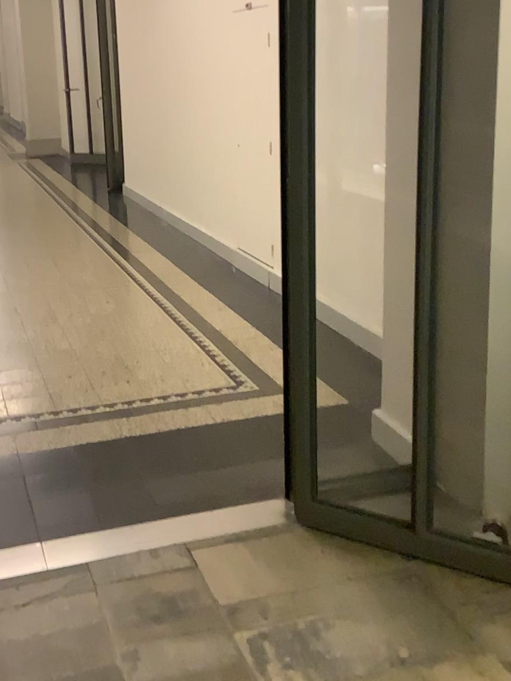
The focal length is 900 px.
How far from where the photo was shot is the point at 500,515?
9.06 ft

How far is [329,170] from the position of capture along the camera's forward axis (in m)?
4.56

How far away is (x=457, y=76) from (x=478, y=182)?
1.05ft

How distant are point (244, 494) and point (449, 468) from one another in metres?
0.69

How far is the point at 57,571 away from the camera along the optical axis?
2703mm

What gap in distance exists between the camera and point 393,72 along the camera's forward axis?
2.35 m

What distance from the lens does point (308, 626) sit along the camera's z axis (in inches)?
97.0

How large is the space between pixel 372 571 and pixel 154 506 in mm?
761

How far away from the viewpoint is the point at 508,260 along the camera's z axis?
2735mm

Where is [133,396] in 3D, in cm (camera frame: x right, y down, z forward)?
(-55, 25, 406)

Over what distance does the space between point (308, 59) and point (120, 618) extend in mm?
1646

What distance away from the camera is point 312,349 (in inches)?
118

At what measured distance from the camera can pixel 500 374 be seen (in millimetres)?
2806

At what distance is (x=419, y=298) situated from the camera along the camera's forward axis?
8.38 feet

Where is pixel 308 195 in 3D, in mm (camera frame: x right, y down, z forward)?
(164, -448, 2788)

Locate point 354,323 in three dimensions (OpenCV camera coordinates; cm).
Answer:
(50, -9, 463)
